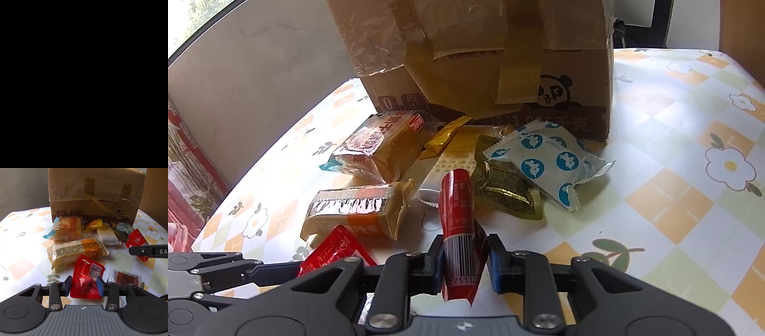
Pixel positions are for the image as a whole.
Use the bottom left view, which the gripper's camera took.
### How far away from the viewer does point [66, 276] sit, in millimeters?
162 millimeters.

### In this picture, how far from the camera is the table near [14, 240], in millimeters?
228 millimeters.

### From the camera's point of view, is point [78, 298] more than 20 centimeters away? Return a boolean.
False

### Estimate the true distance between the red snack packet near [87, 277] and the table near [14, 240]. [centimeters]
23.7 centimeters.

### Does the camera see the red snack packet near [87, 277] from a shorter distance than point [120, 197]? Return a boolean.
True

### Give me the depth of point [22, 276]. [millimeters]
154 millimeters.

